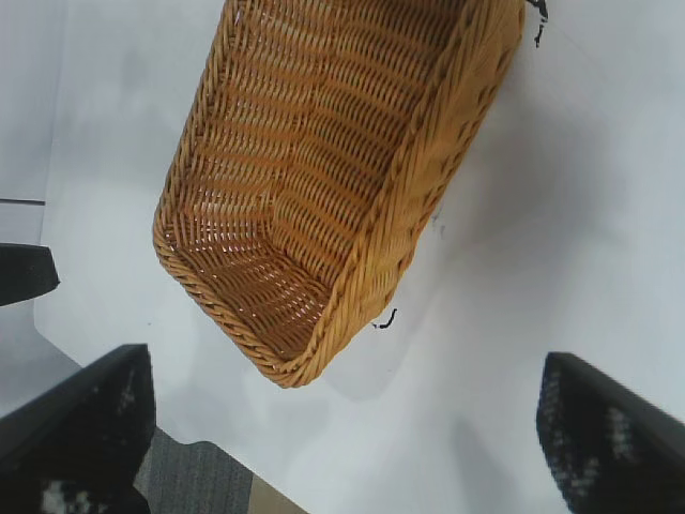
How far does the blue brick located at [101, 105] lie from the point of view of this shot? There isn't a blue brick in this view.
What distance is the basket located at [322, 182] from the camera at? 40.0 cm.
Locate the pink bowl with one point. The camera can't see the pink bowl from here.
